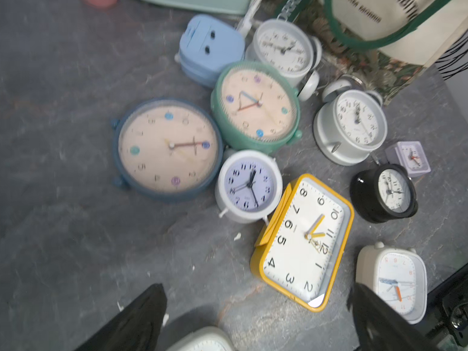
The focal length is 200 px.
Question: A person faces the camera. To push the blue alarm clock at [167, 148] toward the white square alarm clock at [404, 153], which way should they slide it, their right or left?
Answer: Left.

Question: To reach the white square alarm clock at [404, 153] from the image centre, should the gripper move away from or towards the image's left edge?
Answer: Away from.

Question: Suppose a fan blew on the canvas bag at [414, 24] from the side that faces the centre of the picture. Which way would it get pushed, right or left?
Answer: Right.

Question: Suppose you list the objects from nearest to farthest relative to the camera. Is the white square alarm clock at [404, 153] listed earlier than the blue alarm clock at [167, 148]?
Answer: No.

